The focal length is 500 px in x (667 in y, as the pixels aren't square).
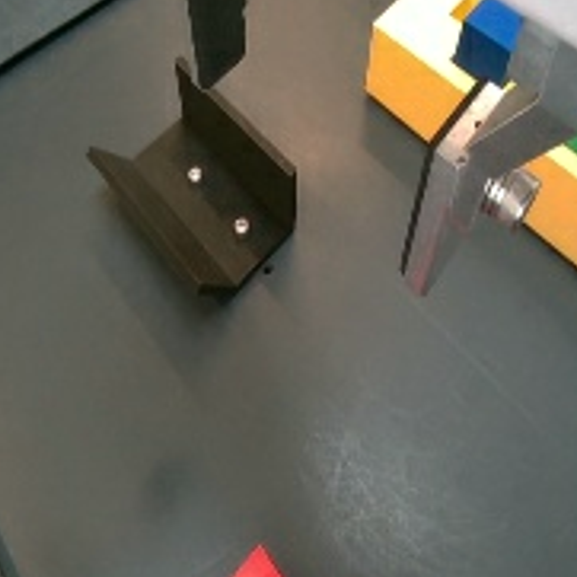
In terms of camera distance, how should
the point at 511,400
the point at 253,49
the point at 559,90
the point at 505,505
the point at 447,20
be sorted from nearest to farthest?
the point at 559,90 < the point at 505,505 < the point at 511,400 < the point at 447,20 < the point at 253,49

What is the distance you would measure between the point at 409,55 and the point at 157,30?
23.1cm

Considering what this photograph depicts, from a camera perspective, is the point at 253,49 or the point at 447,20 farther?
the point at 253,49

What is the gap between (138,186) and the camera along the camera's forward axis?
34.7 cm

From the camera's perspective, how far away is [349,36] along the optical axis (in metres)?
0.44

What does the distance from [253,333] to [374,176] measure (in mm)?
134

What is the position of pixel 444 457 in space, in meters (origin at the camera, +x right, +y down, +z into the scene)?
(0.091, 0.074, 0.295)

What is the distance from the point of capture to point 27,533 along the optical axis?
0.28 m

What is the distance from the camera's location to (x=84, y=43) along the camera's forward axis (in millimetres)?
437

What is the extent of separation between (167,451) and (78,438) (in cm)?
5.4

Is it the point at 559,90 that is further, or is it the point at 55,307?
the point at 55,307

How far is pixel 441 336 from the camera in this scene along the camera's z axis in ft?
1.07

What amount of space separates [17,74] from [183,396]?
279 millimetres

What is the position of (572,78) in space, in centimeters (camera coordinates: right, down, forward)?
(4.9, -2.7, 8.4)

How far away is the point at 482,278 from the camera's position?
34.3 centimetres

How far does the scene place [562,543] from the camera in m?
0.28

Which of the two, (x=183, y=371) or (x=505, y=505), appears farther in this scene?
(x=183, y=371)

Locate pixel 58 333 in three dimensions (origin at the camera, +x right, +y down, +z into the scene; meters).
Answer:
(-0.150, 0.022, 0.325)

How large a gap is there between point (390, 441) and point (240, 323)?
0.358 ft

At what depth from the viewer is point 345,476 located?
0.952 feet

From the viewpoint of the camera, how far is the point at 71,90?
41.3 cm

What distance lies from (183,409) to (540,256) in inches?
10.09

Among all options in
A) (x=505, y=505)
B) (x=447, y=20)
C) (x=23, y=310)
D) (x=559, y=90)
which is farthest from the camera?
(x=447, y=20)
